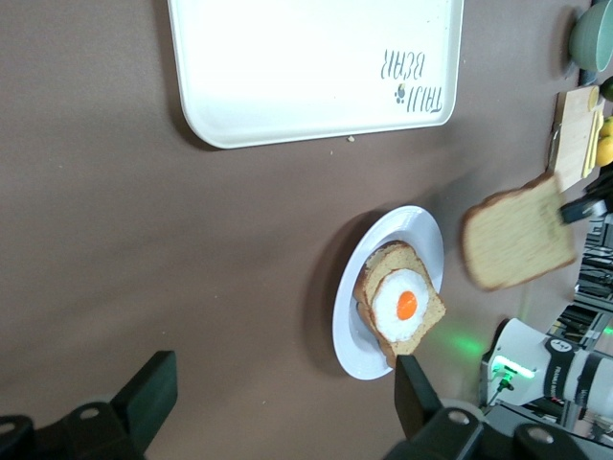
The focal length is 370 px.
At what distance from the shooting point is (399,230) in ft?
1.451

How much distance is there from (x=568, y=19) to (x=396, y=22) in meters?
0.576

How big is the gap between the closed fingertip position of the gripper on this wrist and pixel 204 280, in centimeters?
16.8

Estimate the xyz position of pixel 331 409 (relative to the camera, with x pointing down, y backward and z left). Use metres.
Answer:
(0.225, -0.475, -0.029)

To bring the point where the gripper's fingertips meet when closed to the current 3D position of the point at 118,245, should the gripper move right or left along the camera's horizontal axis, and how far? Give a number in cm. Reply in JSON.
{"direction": "left", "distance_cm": 12.4}

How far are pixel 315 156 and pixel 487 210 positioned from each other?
22.6 centimetres

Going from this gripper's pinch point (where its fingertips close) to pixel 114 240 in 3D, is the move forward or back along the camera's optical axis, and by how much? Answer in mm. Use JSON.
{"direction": "forward", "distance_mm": 92}

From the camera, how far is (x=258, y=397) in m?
0.381

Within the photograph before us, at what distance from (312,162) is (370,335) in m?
0.233

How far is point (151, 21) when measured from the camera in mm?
243

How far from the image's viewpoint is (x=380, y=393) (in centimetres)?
55.0

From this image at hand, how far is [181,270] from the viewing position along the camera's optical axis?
295 millimetres

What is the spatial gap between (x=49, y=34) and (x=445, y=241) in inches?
21.12

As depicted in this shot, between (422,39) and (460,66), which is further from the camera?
(460,66)

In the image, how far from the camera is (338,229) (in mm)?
409

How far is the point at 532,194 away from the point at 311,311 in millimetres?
298

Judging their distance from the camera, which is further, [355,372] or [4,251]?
[355,372]

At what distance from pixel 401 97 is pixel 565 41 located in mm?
574

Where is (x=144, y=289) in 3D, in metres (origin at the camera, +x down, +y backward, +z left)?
(0.042, -0.278, 0.124)

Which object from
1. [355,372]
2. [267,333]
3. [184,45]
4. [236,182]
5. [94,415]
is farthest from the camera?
[355,372]

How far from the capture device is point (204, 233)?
0.302 metres

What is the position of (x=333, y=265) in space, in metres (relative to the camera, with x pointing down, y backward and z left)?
(0.036, -0.417, -0.027)

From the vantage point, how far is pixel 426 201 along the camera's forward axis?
522mm

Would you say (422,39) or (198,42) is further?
(422,39)

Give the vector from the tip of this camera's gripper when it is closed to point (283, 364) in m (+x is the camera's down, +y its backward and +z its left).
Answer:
(0.077, -0.232, 0.018)

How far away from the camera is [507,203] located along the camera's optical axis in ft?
1.450

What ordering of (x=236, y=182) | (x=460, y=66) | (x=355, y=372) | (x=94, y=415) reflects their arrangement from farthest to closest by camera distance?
(x=460, y=66)
(x=355, y=372)
(x=236, y=182)
(x=94, y=415)
